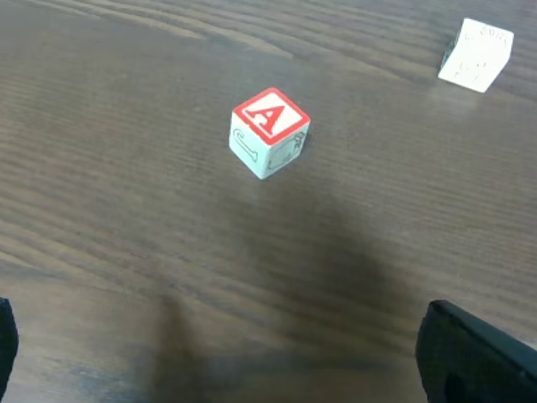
the white block at x=479, y=49 left/right of gripper - right
the white block at x=479, y=49 vertical alignment error from the gripper axis, hand camera - up: 0.8 inches
